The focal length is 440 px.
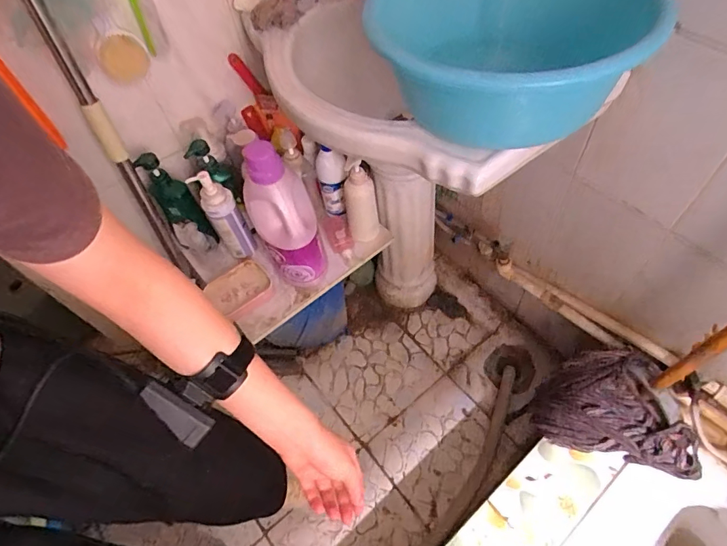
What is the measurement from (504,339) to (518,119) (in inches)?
32.75

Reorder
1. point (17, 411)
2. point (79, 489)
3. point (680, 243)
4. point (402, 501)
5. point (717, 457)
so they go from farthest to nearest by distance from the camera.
1. point (402, 501)
2. point (717, 457)
3. point (680, 243)
4. point (79, 489)
5. point (17, 411)

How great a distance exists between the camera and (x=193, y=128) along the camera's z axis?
0.889 metres

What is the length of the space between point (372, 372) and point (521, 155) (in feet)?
2.705

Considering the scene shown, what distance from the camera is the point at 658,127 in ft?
2.083

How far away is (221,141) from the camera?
0.930 m

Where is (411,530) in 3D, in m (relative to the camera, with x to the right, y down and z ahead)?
(0.114, 0.599, 1.016)

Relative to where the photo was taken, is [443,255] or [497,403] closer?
[497,403]

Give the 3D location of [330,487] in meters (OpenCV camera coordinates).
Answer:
(-0.037, 0.252, 0.519)

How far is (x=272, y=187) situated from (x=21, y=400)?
45.5 centimetres

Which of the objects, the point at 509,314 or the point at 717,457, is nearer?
the point at 717,457

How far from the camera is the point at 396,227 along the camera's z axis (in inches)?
39.54

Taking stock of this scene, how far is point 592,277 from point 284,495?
87.9cm

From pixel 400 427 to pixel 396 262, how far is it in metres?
0.434

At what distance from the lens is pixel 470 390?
1.179 meters

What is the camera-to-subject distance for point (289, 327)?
129.6 centimetres

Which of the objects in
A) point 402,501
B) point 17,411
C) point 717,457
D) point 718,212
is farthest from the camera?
point 402,501

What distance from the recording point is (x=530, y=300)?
1.182m

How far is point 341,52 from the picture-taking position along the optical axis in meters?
0.874

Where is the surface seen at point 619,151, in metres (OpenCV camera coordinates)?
(0.426, -0.202, 0.705)

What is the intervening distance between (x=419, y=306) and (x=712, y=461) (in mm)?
747

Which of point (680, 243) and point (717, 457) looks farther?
point (717, 457)

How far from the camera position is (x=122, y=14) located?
707 mm
